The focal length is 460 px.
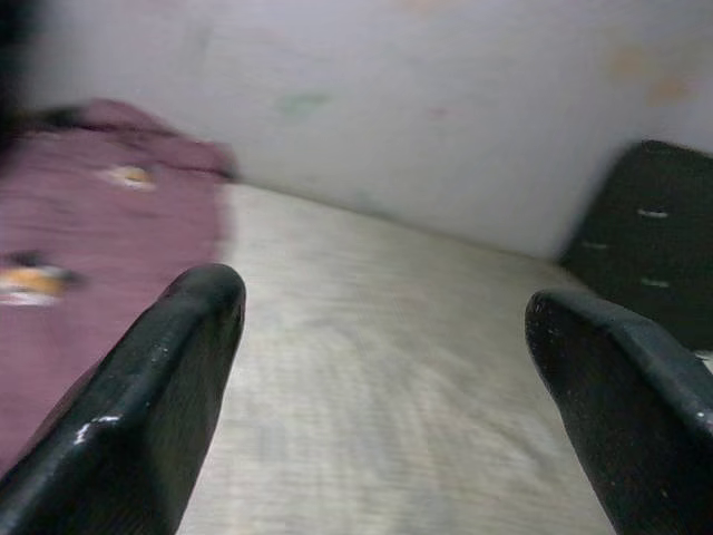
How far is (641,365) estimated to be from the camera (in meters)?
0.068

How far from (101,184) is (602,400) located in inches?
41.93

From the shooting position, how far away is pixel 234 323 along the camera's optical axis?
0.304 feet

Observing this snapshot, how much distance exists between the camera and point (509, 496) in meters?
0.621

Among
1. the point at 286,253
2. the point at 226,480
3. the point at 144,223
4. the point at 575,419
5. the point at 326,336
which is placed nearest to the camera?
the point at 575,419

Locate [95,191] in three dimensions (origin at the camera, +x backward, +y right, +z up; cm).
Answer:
(-91.9, -54.2, 15.4)

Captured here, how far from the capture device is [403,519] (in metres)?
0.533

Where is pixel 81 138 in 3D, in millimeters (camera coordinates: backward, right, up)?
(-1082, -671, 308)

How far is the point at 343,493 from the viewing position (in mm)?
537

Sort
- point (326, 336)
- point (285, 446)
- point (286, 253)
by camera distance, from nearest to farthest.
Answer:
point (285, 446) → point (326, 336) → point (286, 253)

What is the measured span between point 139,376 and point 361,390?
2.223ft

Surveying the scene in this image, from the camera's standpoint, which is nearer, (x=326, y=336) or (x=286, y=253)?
(x=326, y=336)

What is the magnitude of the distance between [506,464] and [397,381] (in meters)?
0.207

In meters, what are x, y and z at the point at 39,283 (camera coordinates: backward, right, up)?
(-0.650, -0.464, -0.025)

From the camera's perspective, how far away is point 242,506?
1.574 ft

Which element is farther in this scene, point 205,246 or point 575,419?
point 205,246

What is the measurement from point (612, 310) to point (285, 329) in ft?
2.413

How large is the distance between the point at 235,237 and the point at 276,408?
52.1 cm

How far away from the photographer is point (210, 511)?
465 millimetres

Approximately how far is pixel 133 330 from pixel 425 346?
0.854 metres

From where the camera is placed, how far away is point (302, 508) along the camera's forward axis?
0.502 metres

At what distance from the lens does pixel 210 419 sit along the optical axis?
0.270 ft

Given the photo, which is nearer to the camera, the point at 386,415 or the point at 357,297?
the point at 386,415
